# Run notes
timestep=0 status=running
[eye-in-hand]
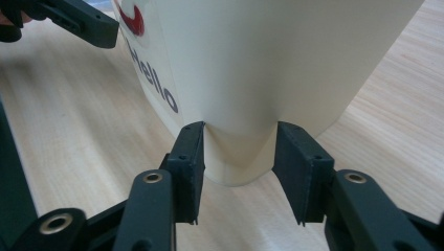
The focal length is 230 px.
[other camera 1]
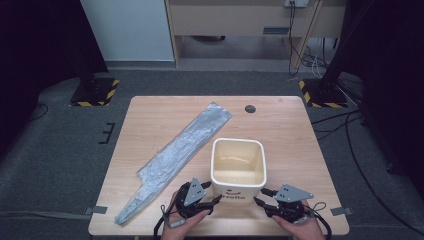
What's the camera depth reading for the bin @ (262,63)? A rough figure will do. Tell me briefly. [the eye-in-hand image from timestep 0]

Maybe 9 cm.

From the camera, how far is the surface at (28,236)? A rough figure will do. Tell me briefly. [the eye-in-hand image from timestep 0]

5 cm or so.

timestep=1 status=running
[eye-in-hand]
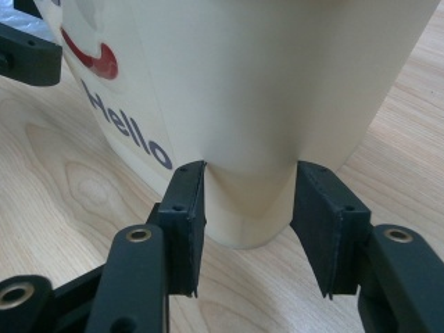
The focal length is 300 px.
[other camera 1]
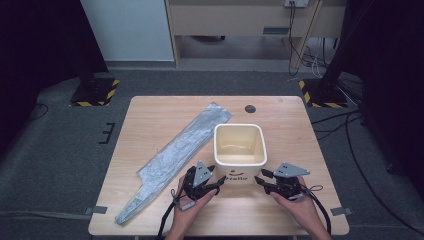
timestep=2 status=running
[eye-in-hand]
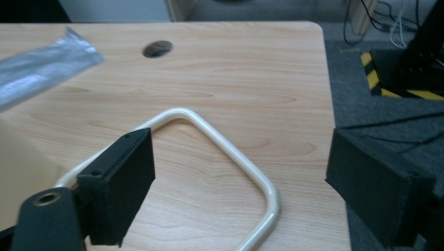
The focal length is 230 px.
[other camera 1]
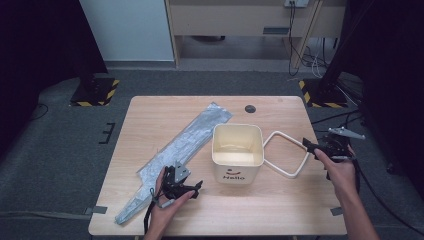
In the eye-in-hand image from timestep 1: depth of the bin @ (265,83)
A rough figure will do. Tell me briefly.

Roughly 9 cm.

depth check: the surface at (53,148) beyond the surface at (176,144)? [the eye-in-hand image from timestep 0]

yes

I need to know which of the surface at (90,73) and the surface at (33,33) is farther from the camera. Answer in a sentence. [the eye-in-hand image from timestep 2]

I think the surface at (33,33).

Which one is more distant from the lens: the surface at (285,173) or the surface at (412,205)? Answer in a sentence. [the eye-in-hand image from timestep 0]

The surface at (412,205) lies farther out.

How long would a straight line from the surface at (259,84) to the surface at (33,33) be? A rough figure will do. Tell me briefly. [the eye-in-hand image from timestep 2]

About 48 cm apart.

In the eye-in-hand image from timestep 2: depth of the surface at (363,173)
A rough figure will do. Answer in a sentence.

It's roughly 8 cm from the lens.

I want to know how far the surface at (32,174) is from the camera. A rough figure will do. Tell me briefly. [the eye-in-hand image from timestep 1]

Approximately 19 cm.

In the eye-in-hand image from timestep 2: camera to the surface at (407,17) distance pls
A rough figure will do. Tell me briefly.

About 135 cm from the camera.

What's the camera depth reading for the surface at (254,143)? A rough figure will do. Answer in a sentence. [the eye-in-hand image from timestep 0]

That's 11 cm.

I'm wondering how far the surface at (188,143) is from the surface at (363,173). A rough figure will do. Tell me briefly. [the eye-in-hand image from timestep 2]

About 18 cm.

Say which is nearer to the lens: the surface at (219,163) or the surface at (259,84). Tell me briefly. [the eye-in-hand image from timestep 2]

The surface at (219,163), it seems.

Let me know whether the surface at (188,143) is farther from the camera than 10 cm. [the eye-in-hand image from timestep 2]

yes

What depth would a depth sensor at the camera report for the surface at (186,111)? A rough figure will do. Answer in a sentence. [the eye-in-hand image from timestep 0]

That's 11 cm.

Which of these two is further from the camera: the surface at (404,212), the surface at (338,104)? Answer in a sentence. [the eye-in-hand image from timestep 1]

That's the surface at (404,212).

